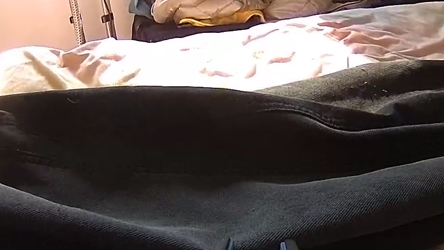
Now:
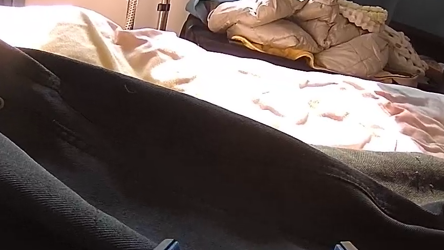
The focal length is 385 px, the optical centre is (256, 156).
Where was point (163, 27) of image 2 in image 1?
[111, 36]
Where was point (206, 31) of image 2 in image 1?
[154, 24]
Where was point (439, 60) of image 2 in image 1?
out of view
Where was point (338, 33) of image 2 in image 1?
out of view
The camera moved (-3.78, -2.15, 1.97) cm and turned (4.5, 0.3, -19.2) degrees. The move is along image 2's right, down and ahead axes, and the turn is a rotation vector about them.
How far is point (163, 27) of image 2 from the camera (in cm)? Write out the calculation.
Same point in image 1: (111, 36)
Lens distortion: too large to triangulate
Depth by eye ≈ 131.3 cm
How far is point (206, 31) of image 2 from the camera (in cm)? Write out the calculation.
Same point in image 1: (154, 24)
Lens distortion: too large to triangulate
Depth by eye ≈ 126.7 cm
